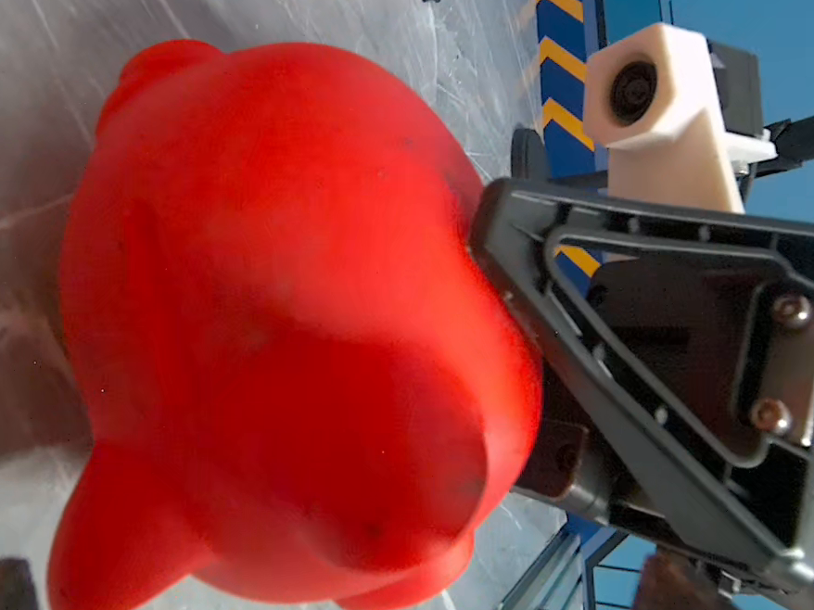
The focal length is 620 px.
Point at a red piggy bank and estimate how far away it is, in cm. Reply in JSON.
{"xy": [308, 369], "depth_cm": 10.4}
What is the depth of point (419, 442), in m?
0.102
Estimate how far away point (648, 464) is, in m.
0.119
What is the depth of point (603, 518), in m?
0.170
